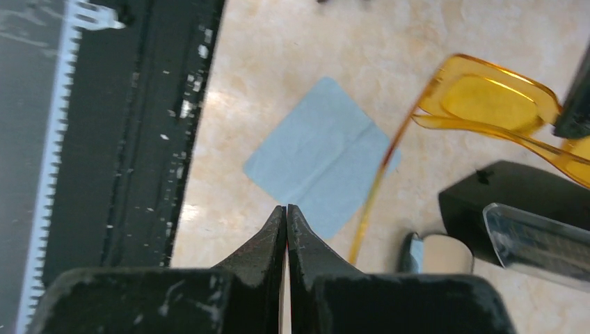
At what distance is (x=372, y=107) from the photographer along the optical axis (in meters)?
0.341

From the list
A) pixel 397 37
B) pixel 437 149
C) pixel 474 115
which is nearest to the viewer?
pixel 474 115

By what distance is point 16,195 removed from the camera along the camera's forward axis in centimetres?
28.9

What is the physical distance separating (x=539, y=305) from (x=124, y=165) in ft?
1.877

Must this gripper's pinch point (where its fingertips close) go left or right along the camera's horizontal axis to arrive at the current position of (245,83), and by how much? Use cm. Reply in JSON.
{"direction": "left", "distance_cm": 4.8}

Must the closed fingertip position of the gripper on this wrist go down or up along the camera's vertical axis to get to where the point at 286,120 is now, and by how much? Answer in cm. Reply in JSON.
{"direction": "up", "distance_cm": 7.3}

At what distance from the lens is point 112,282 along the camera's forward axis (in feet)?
0.106

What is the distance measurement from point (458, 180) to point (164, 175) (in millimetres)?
346

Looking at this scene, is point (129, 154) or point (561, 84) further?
point (561, 84)

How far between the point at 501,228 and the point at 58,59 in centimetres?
46.3

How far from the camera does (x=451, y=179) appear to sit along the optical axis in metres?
0.371

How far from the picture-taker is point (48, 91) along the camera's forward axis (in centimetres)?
28.1

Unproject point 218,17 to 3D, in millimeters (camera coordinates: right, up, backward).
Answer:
(-77, 152, -300)

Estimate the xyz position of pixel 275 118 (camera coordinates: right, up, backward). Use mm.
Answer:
(-21, 54, -325)

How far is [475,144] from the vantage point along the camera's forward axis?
0.369 metres

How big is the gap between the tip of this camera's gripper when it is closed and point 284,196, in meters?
0.191

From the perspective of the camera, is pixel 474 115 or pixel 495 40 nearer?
pixel 474 115

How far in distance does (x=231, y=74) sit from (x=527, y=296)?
1.617 ft

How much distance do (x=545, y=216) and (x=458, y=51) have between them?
19.9 cm

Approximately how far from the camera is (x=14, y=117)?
27.9cm

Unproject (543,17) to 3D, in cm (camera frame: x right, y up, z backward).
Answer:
(29.8, 18.3, -35.8)

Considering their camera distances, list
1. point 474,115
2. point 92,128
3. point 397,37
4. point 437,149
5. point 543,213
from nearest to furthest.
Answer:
point 474,115 → point 543,213 → point 92,128 → point 397,37 → point 437,149

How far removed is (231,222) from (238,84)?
14.9 cm

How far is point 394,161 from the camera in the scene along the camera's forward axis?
1.163ft

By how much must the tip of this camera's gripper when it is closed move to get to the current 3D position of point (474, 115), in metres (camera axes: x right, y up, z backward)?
(0.112, 0.052, -0.030)

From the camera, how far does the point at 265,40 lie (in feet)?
1.021
